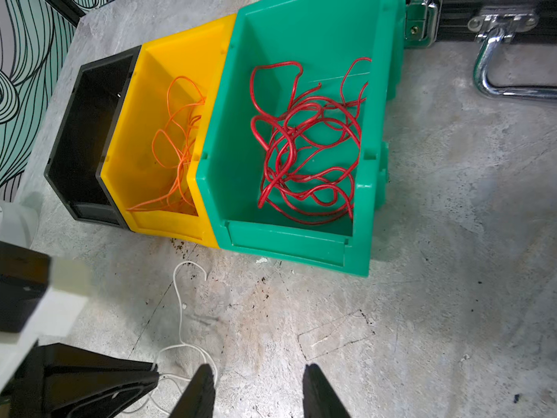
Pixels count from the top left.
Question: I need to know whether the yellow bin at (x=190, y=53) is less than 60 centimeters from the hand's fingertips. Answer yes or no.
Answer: Yes

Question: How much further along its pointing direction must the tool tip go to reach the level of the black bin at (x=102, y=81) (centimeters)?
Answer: 31.8 centimeters forward.

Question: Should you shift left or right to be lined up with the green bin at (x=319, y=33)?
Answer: I'm going with right.

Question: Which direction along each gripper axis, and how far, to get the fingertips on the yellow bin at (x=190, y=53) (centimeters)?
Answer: It's 6.1 centimeters left, 11.6 centimeters up and 23.8 centimeters forward in the gripper's frame.

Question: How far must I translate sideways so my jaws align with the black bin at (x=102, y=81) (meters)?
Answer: It's 0.193 meters left.

